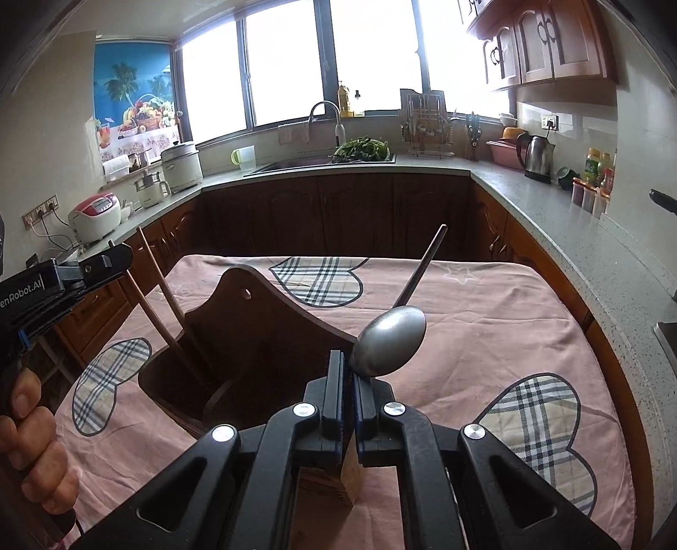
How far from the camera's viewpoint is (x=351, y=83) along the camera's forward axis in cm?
151.2

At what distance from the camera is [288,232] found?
1392 mm

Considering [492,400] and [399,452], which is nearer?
[399,452]

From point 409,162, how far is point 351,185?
1.008 feet

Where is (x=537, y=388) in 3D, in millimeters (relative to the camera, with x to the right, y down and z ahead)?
(225, 124, 212)

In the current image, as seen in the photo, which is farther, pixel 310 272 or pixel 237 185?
pixel 237 185

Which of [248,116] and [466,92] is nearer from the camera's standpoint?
[466,92]

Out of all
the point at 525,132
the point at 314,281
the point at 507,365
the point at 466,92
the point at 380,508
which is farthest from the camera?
the point at 466,92

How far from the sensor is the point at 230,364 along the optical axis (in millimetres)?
167

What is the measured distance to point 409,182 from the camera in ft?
3.670

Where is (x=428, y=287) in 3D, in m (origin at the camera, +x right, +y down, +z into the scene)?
(0.145, 0.020, 0.404)

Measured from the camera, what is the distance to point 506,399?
21.6cm

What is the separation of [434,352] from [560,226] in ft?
1.685

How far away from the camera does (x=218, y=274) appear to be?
51.5 centimetres

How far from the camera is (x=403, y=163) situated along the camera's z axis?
1133 millimetres

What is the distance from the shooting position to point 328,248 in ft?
4.600

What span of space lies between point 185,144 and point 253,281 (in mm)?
1753

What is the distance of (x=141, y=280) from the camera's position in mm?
976

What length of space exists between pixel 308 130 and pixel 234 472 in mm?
1833

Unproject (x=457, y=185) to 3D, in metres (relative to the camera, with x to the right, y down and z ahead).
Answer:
(0.534, -0.414, 1.057)

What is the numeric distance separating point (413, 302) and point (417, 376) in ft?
0.441

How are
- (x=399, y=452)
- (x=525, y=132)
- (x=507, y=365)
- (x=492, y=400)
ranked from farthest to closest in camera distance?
(x=525, y=132)
(x=507, y=365)
(x=492, y=400)
(x=399, y=452)

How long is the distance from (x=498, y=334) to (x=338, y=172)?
3.456 ft
